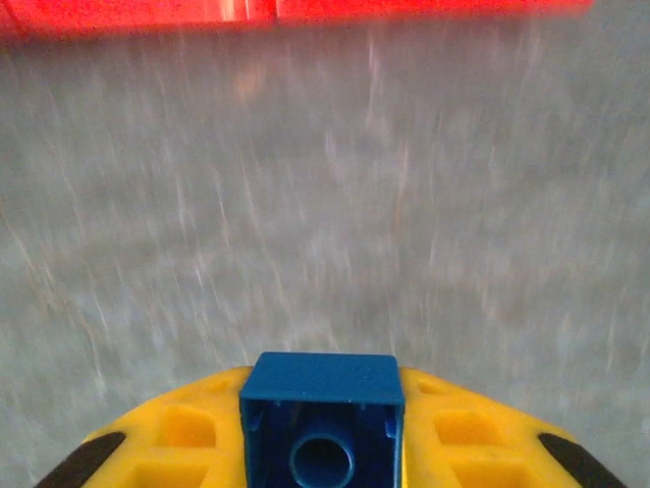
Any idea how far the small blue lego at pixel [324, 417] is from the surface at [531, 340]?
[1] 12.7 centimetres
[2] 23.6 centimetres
[1]
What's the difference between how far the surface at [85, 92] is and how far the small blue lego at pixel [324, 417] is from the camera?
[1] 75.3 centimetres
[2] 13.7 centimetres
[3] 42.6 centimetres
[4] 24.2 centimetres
[2]
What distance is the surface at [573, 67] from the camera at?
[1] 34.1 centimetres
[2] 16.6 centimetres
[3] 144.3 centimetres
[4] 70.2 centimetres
[2]
